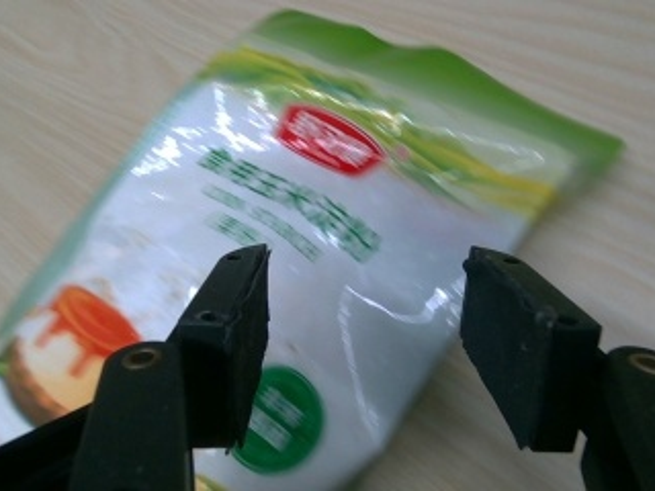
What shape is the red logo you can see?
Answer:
The red logo is roughly oval.
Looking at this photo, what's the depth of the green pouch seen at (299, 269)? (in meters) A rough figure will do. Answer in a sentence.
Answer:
I'd say 0.13 m.
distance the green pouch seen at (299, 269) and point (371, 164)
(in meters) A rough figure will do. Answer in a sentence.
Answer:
That's roughly 0.04 m.
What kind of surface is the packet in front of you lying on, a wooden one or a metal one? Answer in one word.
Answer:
Wooden
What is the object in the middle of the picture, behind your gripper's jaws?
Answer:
It is a shiny plastic food packet, mostly white with green edges.
